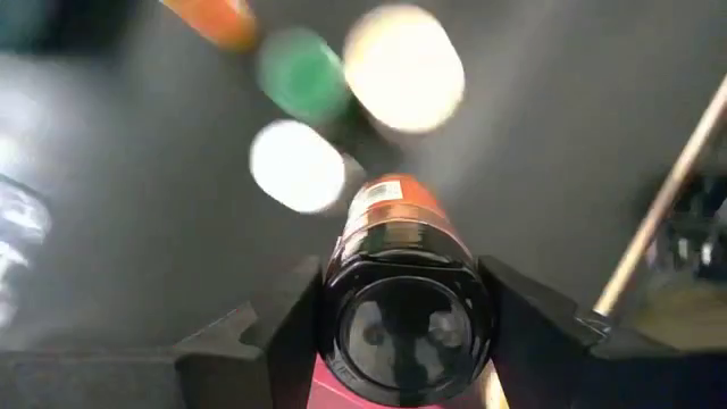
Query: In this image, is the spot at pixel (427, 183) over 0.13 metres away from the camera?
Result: yes
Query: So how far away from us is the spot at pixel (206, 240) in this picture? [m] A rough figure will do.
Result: about 0.33 metres
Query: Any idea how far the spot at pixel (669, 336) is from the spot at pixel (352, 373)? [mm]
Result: about 344 millimetres
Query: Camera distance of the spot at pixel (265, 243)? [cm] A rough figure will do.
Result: about 33 centimetres
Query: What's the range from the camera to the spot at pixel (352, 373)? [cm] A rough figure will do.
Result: about 9 centimetres
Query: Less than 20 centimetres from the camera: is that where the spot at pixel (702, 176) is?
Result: no
